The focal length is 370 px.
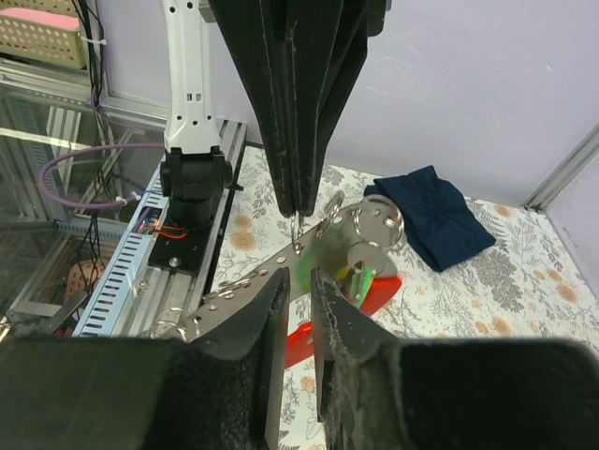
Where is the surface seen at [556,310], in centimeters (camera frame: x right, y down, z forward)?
(44.8, 14.4, 64.0)

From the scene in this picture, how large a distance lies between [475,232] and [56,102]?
83.3cm

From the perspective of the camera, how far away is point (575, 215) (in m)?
0.80

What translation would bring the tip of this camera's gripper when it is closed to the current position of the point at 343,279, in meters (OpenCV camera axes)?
(0.019, 0.004, 0.012)

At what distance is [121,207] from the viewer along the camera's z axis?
0.56 meters

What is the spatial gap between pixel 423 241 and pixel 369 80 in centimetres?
32.7

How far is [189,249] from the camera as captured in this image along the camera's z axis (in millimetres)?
529

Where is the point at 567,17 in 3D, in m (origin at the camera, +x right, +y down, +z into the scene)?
(0.450, -0.360, 0.617)

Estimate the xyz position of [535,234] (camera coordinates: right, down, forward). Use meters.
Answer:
(0.502, 0.012, 0.782)

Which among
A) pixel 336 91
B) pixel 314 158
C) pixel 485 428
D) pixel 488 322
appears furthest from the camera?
pixel 488 322

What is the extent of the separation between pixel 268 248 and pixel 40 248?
309mm

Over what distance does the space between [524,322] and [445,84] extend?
1.501ft

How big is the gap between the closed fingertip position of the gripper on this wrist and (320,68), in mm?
78

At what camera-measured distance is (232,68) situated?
2.310ft

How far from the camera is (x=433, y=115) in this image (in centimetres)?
75.4

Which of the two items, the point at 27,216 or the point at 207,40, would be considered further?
the point at 27,216

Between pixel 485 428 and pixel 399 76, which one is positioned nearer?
pixel 485 428

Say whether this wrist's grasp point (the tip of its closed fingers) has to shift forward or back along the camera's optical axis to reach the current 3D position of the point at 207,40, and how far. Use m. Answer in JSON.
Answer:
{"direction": "forward", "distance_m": 0.250}

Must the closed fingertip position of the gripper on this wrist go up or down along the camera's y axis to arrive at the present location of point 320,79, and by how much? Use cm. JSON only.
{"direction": "up", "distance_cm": 6.5}

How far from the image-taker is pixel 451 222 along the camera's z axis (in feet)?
2.21

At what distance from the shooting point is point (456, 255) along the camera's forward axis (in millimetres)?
642

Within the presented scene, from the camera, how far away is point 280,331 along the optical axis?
9.1 centimetres

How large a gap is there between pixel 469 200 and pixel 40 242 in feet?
2.60

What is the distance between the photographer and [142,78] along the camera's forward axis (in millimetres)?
718

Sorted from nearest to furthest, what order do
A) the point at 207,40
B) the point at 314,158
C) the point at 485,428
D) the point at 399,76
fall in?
the point at 485,428 → the point at 314,158 → the point at 207,40 → the point at 399,76

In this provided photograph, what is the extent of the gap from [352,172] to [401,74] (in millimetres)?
209

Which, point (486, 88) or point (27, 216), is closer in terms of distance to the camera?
point (27, 216)
